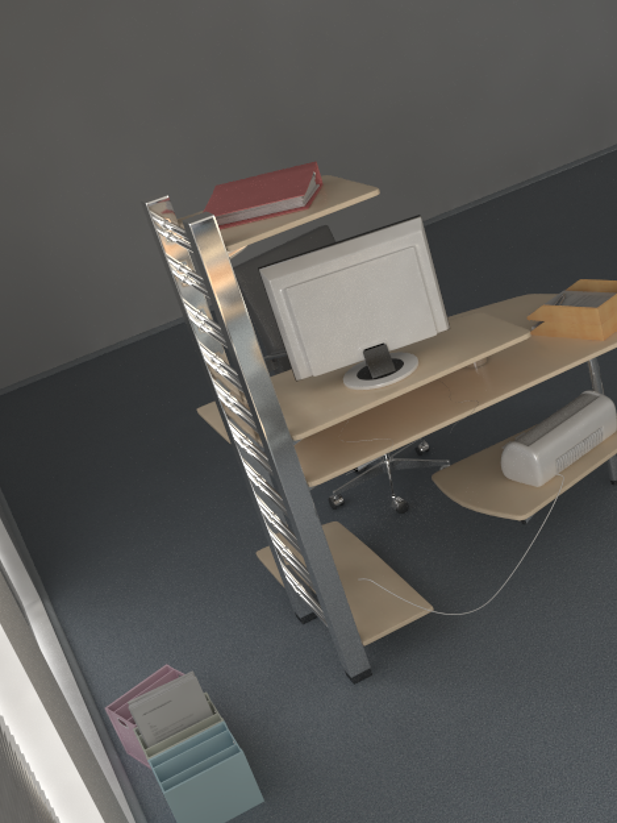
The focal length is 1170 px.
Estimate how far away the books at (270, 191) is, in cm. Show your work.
Endpoints: (206, 210), (321, 182)
Physical span ~ 34.6 cm
Span in pixels = sqrt((321 - 206)**2 + (210 - 182)**2) = 118 px
Distance from the camera = focal length * physical span / span in pixels = 1170 * 34.6 / 118 = 343.1 cm
